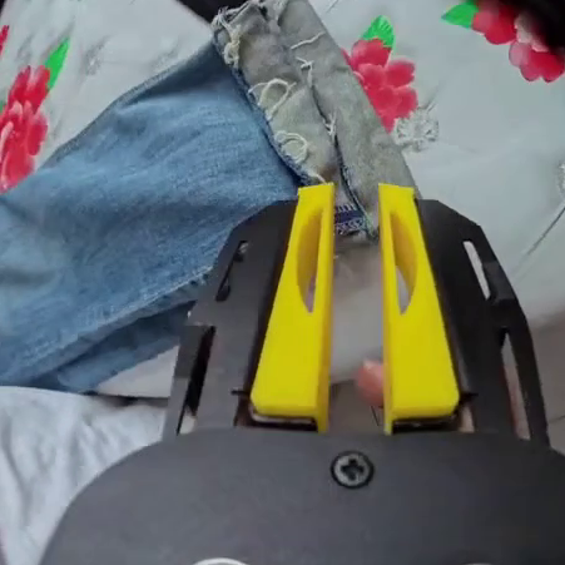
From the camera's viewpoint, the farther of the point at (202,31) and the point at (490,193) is the point at (202,31).
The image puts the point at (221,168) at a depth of 27.8 cm.
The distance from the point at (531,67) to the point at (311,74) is 18.1 cm.
